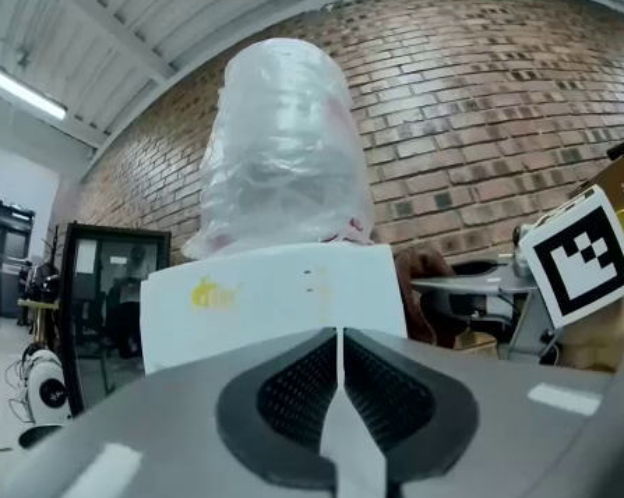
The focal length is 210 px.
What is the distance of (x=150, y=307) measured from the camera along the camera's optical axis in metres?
0.215

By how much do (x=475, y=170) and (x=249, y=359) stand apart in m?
0.648

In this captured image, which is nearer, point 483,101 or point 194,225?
point 483,101

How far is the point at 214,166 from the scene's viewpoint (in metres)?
0.261

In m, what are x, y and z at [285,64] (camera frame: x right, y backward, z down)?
(-0.050, -0.260, -0.287)

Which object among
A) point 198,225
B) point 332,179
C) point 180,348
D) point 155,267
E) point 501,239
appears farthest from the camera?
point 198,225

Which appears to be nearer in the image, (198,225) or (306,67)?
(306,67)

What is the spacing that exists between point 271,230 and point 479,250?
50.3cm

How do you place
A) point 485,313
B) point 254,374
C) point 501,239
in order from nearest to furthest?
point 254,374 → point 485,313 → point 501,239

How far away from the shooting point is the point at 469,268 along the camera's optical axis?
0.187 m

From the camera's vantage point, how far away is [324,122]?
256 millimetres

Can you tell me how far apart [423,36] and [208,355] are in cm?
117.6

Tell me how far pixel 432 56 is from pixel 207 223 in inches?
37.06

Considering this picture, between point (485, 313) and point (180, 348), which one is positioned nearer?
point (485, 313)

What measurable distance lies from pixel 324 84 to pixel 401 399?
1.274 feet

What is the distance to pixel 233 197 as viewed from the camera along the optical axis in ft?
0.790

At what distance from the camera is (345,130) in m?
0.283

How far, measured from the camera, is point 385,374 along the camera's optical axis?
74 millimetres

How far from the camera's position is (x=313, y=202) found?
23.7cm

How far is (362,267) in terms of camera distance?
5.33 inches

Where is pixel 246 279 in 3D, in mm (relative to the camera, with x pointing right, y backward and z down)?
(-52, -165, 24)

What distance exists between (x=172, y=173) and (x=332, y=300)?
119.3 cm

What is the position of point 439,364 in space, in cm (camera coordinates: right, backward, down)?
(4.6, -6.6, 4.5)
